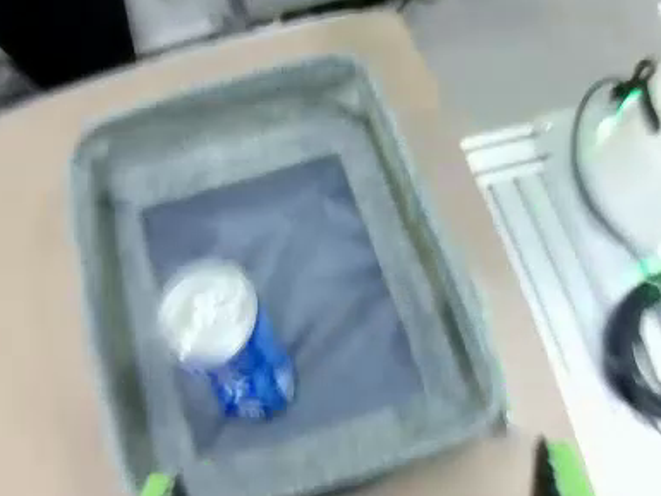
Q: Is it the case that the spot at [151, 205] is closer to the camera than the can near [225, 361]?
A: No.
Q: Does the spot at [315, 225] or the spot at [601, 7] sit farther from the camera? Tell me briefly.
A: My answer is the spot at [601, 7].
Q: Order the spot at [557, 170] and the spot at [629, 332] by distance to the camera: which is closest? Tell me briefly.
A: The closer one is the spot at [629, 332].
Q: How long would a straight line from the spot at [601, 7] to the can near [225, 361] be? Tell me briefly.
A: roughly 193.8 cm
